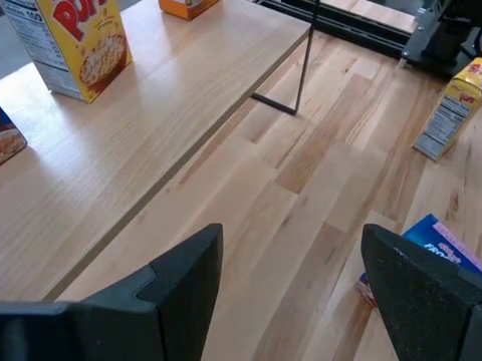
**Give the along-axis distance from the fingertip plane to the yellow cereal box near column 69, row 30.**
17.0 cm

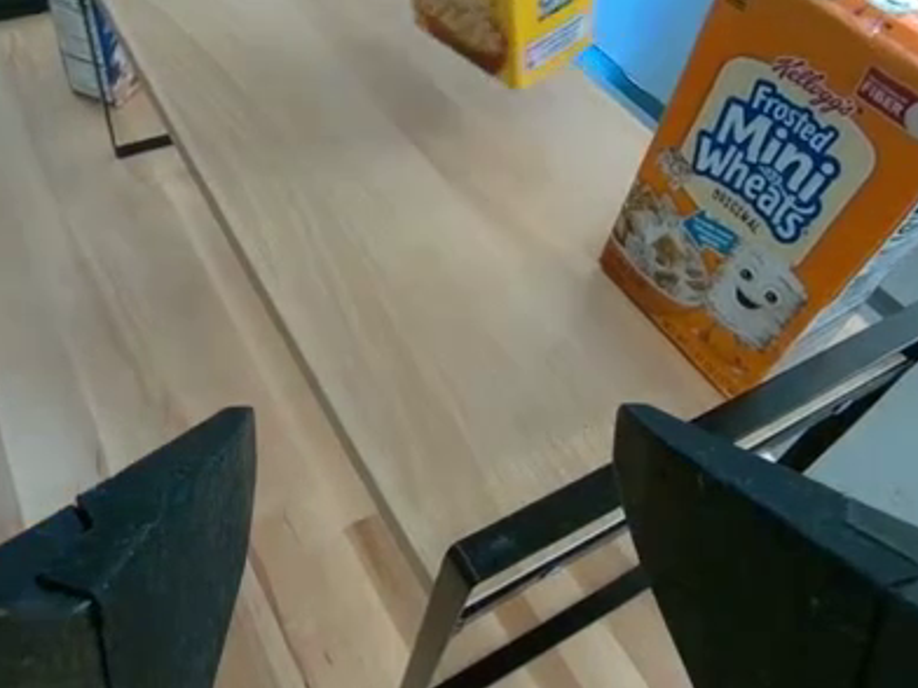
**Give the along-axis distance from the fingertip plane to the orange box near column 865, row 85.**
9.3 cm

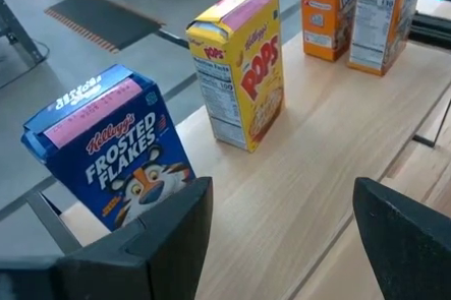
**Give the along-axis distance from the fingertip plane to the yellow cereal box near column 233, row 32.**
14.1 cm

